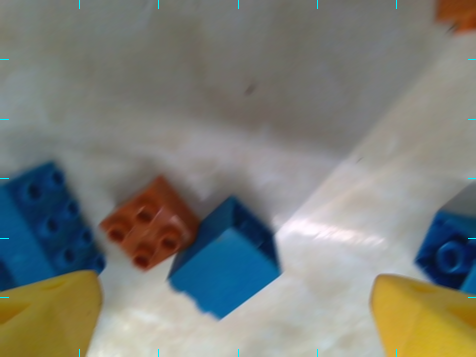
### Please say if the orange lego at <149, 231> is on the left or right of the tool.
left

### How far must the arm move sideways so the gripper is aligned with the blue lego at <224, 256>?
left: 0.4 centimetres

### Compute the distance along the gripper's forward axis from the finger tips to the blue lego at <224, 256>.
roughly 2.5 centimetres

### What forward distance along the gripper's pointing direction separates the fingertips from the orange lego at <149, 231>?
roughly 3.8 centimetres

